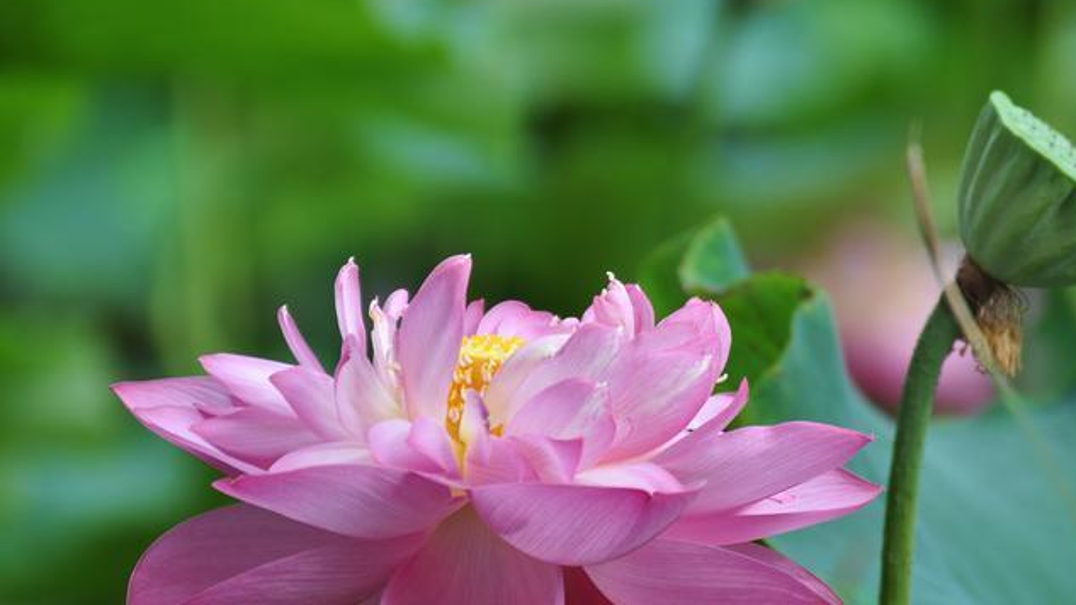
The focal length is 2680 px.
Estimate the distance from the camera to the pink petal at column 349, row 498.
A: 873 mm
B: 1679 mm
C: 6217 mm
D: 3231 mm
A
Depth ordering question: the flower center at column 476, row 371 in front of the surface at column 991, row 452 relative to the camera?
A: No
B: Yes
B
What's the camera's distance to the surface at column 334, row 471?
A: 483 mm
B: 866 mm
B
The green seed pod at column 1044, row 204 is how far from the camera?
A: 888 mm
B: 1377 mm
A
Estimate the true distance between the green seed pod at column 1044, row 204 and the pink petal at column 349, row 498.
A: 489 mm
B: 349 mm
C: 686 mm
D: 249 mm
D
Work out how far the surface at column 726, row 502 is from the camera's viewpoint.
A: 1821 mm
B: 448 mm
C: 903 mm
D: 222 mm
C
